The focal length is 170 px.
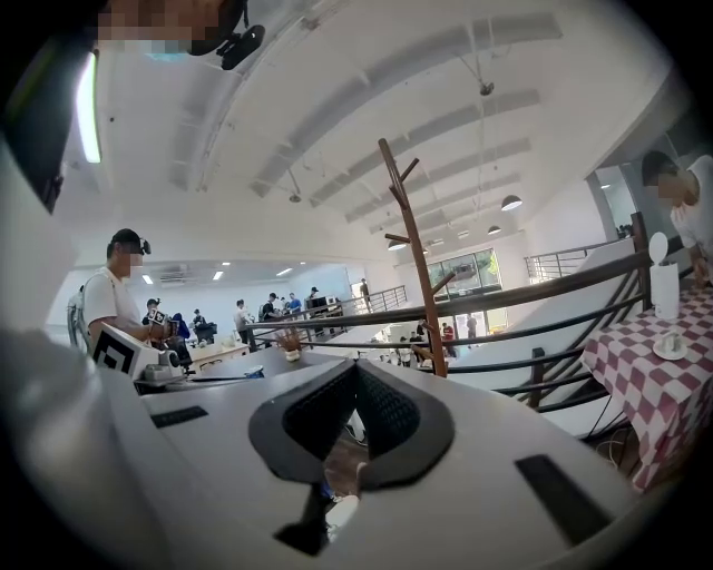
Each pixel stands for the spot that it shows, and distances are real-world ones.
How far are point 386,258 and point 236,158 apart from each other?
536.2 cm

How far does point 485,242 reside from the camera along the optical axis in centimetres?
504.1

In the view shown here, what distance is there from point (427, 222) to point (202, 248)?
642.5 centimetres

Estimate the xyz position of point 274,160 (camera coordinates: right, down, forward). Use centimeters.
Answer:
(-146.0, -210.3, 241.9)

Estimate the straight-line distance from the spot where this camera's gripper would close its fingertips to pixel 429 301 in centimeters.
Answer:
42.7

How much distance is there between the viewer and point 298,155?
2.437 m

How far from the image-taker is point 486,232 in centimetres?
491.9

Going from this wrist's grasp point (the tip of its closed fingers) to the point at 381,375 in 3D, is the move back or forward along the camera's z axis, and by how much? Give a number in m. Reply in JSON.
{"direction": "back", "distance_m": 0.025}

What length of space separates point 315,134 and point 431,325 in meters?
3.060

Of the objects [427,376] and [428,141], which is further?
[428,141]

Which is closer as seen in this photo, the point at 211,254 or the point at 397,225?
the point at 211,254

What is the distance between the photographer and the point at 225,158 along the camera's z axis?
197.0 centimetres

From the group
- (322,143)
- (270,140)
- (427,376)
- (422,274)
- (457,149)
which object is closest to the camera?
(427,376)

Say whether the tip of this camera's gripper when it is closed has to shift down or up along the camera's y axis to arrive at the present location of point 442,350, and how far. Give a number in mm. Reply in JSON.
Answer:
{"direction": "down", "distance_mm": 162}

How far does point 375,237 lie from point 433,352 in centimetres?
583.9

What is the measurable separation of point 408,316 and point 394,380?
0.960 m

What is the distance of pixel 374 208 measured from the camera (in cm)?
466.3

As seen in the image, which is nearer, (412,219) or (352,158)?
(412,219)

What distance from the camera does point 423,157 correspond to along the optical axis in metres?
3.060

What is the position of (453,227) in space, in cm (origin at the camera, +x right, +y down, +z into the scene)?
(353.8, -194.7, 557.4)

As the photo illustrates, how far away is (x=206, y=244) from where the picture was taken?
2.482 m

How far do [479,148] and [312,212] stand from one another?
4.294 m

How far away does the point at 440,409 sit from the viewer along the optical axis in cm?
5.2

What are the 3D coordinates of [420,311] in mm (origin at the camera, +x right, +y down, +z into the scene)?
(362, 178, 933)

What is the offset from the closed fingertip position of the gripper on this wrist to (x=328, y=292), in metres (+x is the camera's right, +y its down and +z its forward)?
(-0.952, 0.327, 5.259)

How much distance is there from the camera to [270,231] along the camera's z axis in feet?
11.302

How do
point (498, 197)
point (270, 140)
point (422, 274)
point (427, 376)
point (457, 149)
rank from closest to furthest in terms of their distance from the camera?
point (427, 376), point (422, 274), point (270, 140), point (457, 149), point (498, 197)
